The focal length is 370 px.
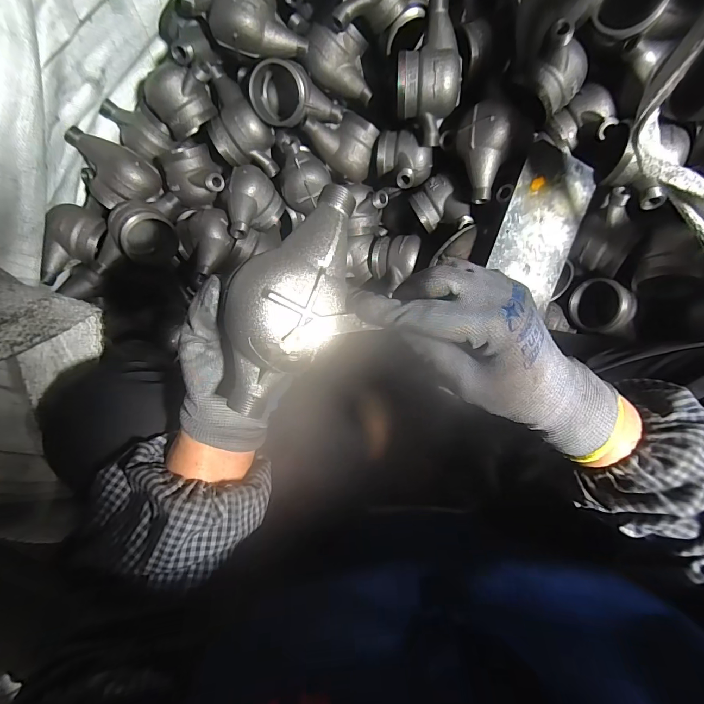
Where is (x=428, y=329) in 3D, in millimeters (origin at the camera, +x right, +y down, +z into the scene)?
(44, -13, 213)

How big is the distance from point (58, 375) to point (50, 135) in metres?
0.37

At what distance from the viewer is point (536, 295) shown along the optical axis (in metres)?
0.51

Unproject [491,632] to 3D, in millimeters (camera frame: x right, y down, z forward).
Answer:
(72, 144, 192)

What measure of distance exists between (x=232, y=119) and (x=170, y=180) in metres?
0.13

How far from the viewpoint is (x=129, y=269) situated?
0.54 m

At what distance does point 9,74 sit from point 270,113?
312 millimetres

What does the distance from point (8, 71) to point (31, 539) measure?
41.5 centimetres

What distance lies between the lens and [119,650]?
0.23 meters

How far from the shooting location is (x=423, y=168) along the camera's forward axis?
0.56 m

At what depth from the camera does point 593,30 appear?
0.45 m

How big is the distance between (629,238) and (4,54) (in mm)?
702

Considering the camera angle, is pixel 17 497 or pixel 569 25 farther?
pixel 569 25

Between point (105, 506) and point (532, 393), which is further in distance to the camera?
point (105, 506)

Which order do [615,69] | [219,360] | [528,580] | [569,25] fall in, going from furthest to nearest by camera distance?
[615,69], [569,25], [219,360], [528,580]

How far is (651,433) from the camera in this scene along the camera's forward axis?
9.06 inches

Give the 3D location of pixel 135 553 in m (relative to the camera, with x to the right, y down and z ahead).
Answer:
(-0.142, 0.132, 0.245)

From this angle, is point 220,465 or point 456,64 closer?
point 220,465

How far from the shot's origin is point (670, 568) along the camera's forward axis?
0.757 feet

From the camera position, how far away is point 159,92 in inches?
20.08

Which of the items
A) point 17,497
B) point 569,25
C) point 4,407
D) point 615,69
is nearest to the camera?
point 17,497

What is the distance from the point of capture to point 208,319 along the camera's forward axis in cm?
24.0

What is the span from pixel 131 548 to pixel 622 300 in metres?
0.61
